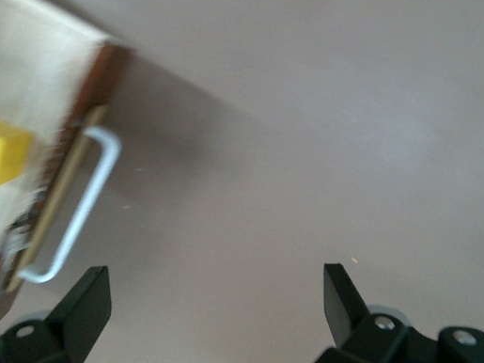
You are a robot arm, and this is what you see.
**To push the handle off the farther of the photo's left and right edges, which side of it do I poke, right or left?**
left

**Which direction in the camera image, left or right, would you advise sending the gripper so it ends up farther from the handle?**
right

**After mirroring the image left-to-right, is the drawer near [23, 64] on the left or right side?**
right

